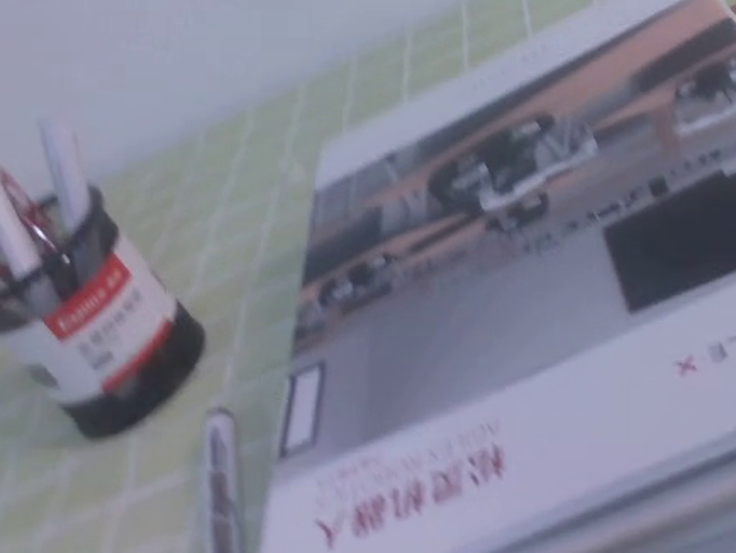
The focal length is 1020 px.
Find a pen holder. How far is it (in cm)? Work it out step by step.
Pixel: (117, 348)
Opposite edges: (44, 261), (167, 398)
Size in the image = √((167 - 44)² + (398 - 261)²) = 184 px
Actual size ≈ 9.8 cm
Depth = focal length × actual size / size in the image = 1020 × 9.8 / 184 = 54.3 cm
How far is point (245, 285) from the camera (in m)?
0.600
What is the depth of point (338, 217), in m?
0.471
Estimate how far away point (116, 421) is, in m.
0.536
